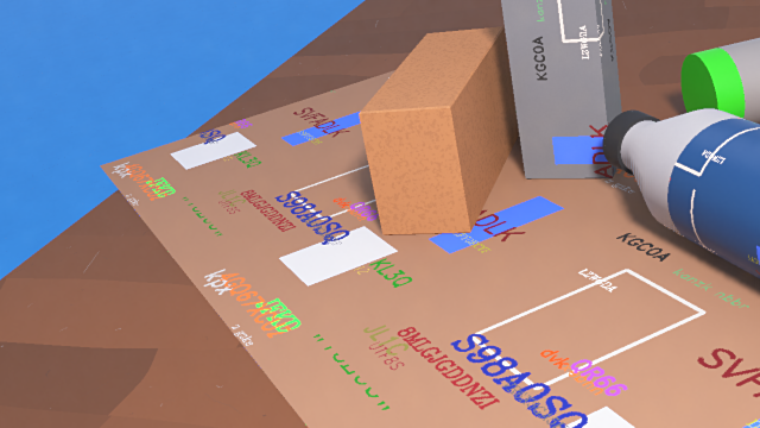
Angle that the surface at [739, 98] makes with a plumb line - 7 deg
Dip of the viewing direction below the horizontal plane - 24 deg
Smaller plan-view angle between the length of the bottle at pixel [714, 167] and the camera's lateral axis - 68 deg
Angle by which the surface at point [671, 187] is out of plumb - 15 deg
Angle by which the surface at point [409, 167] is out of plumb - 0 deg
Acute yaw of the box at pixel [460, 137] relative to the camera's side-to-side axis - 72 deg
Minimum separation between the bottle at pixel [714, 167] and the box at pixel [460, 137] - 6 cm
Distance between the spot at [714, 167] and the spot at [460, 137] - 13 cm
